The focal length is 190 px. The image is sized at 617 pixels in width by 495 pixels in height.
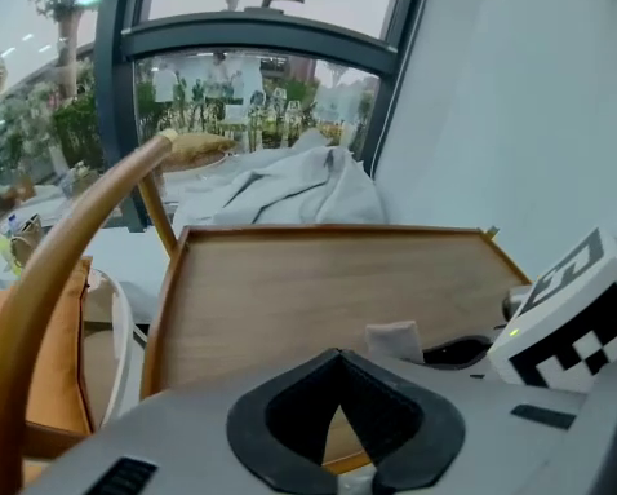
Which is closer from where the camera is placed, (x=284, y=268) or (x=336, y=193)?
(x=284, y=268)

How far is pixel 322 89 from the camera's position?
62.7 centimetres

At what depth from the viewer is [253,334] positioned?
7.24 inches

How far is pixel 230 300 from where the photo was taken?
207mm

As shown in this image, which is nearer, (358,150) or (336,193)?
(336,193)

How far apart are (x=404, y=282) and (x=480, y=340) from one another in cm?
15.1

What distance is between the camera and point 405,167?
52.3cm

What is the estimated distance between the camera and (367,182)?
1.689 ft

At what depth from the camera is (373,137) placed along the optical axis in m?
0.63

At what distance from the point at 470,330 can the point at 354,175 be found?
1.462ft

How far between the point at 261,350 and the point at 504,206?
0.61 m

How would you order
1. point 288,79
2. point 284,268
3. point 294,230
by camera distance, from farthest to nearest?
point 288,79 > point 294,230 > point 284,268

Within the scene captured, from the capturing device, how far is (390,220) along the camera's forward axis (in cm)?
60.5

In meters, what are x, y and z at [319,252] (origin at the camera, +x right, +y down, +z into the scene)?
(0.016, 0.007, 0.280)

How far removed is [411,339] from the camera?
147 millimetres

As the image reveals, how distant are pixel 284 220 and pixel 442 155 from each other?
1.512ft

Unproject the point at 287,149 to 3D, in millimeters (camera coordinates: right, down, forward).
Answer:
(-96, -415, 786)

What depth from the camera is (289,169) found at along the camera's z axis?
626 millimetres

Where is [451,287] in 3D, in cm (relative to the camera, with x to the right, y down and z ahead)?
(22.5, 6.3, 25.7)

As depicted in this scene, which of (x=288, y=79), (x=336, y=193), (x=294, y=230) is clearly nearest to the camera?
(x=294, y=230)

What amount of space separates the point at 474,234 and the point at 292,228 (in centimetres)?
45.0

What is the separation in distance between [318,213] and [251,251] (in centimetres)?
27.9
